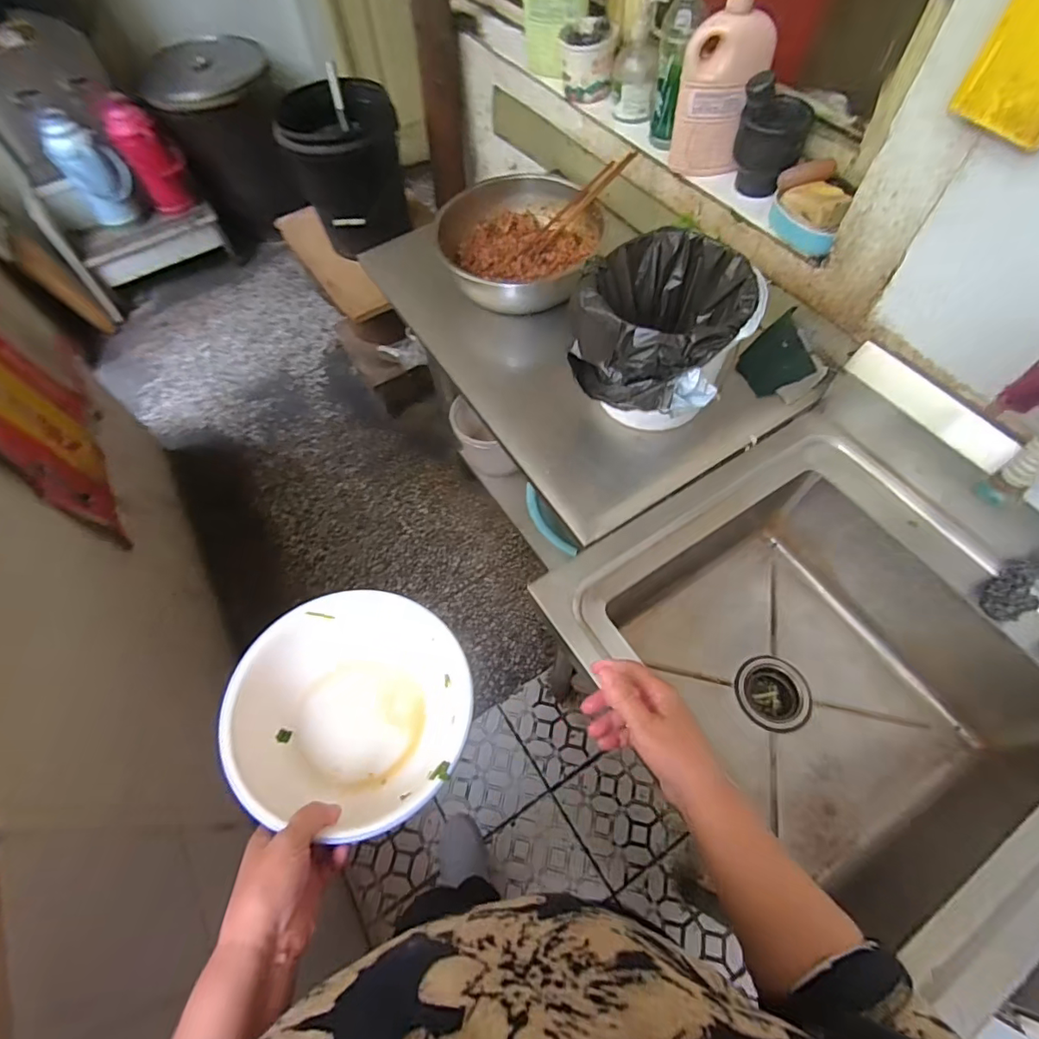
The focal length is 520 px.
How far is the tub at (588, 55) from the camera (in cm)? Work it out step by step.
Edge pixels: (589, 16), (589, 104)
True span ≈ 16.8 cm
Span in pixels = 104 − 16 = 88 px
Distance from the camera = focal length × true span / span in pixels = 520 × 16.8 / 88 = 99.3 cm
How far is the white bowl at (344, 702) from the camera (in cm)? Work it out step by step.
Edge pixels: (217, 716), (472, 716)
True span ≈ 24.2 cm
Span in pixels = 472 − 217 = 255 px
Distance from the camera = focal length × true span / span in pixels = 520 × 24.2 / 255 = 49.3 cm
